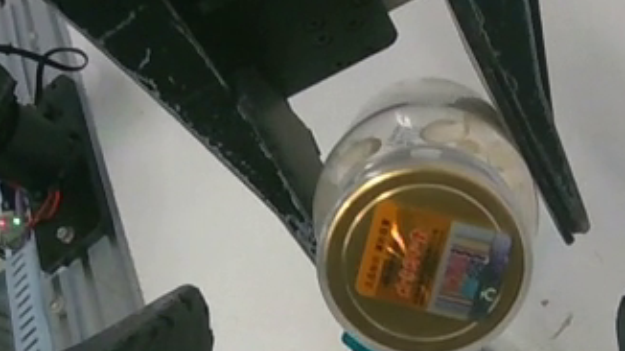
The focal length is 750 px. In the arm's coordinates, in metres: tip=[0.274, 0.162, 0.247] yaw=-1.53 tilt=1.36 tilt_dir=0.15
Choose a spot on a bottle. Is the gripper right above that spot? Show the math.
Bottle: at (426, 206)
Spot straight below the gripper: (415, 300)
Offset right in the picture: about 0.012 m
Offset up in the picture: about 0.010 m
Picture right, in the arm's axes = (cos(yaw), sin(yaw)) = (cos(-1.53), sin(-1.53)) = (0.041, -0.999)
Picture up, in the arm's axes = (-sin(yaw), cos(yaw)) = (0.999, 0.041)
Move = offset right * picture right + offset up * picture up = 0.012 * (0.041, -0.999) + 0.010 * (0.999, 0.041) = (0.010, -0.012) m
New position = tip + move = (0.274, 0.162) + (0.010, -0.012) = (0.284, 0.150) m
Length of the move = sqrt(0.010^2 + (-0.012)^2) = 0.016 m
Lined up (within 0.02 m)? 0.016 < 0.02, so yes
